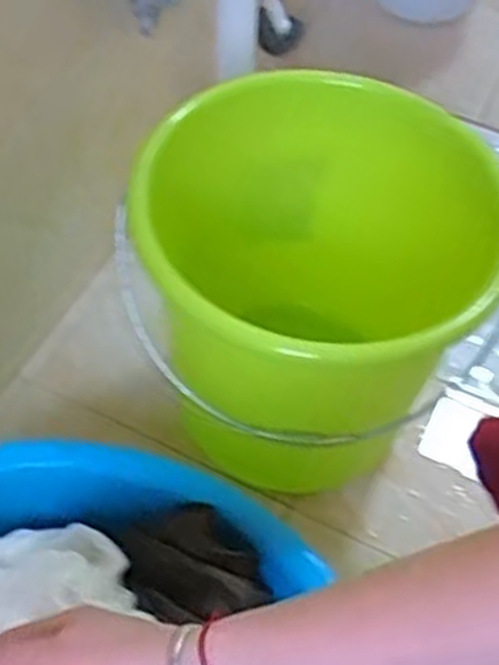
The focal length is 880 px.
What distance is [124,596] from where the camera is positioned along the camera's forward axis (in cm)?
66.1

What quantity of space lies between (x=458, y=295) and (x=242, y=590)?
0.421m

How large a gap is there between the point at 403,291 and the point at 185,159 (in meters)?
0.271

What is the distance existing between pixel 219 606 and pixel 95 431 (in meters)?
0.311

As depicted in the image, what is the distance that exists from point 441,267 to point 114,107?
1.213ft

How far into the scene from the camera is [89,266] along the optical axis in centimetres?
96.0

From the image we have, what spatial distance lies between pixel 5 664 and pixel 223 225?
544mm

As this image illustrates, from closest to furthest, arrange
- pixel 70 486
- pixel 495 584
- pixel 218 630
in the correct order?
pixel 495 584 < pixel 218 630 < pixel 70 486

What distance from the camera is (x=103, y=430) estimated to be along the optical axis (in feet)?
2.985

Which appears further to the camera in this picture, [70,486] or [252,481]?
[252,481]

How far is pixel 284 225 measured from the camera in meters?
0.894

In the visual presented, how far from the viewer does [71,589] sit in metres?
0.618

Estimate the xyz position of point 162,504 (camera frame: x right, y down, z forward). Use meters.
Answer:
(-0.067, 0.130, 0.690)

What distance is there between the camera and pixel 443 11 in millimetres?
1325

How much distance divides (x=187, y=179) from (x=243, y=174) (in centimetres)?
5.7

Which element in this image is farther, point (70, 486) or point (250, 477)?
point (250, 477)

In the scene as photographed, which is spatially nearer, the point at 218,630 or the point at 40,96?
the point at 218,630

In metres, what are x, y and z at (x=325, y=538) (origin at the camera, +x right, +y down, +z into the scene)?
(0.072, 0.194, 0.856)

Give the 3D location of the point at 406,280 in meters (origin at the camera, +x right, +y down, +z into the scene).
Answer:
(0.164, -0.054, 0.919)

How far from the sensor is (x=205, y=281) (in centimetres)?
96.0

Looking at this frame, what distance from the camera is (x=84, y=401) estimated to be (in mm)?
918

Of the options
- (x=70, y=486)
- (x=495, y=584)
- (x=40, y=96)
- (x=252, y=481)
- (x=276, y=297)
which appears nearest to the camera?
(x=495, y=584)

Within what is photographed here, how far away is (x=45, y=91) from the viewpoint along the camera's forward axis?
0.772 metres
